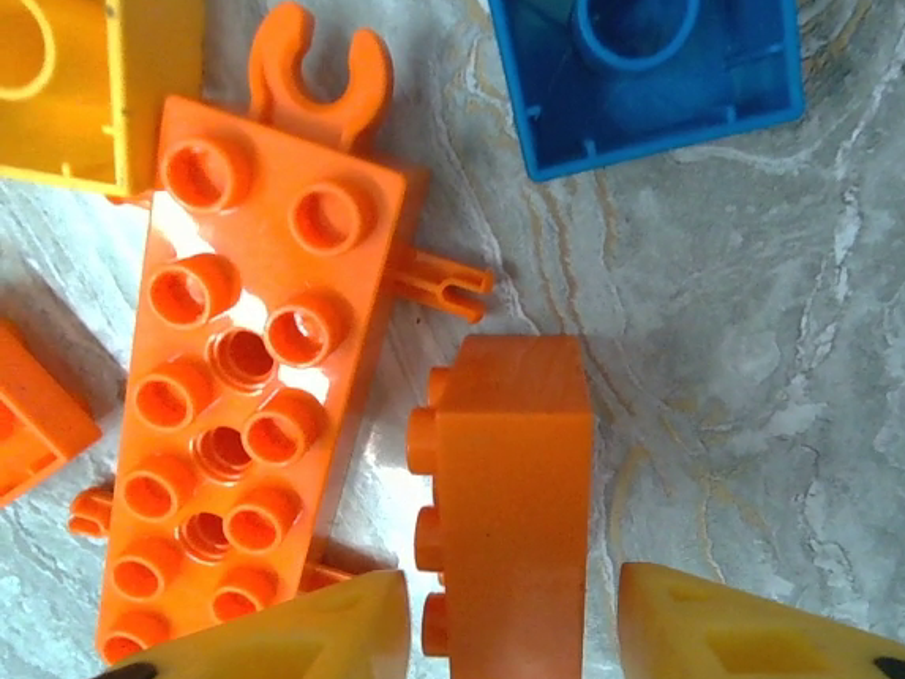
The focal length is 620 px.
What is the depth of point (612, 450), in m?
0.110
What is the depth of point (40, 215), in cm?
10.0
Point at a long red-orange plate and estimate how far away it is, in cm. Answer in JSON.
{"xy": [255, 379], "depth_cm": 9.1}
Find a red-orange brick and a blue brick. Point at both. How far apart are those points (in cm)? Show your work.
Red-orange brick: at (509, 506), depth ≈ 7.8 cm
Blue brick: at (640, 63), depth ≈ 6.8 cm
Offset across the image ≈ 5.4 cm
Depth offset = 7.8 - 6.8 = 1.0 cm
Straight-line distance = √(offset across the image² + depth offset²) = √(5.4² + 1.0²) = 5.5 cm
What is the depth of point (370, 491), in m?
0.115
